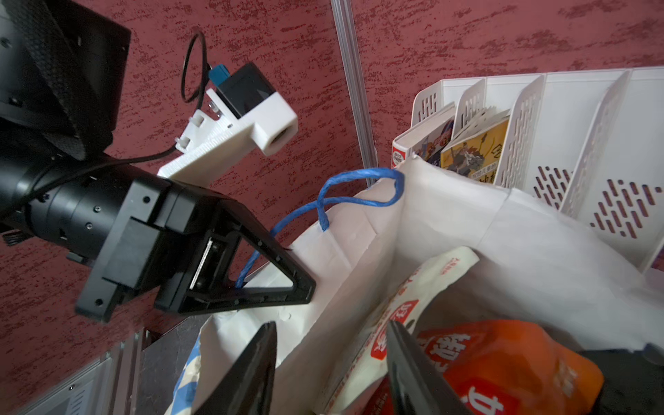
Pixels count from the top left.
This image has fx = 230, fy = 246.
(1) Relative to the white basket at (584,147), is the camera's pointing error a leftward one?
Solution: yes
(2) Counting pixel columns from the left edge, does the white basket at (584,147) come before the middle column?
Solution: no
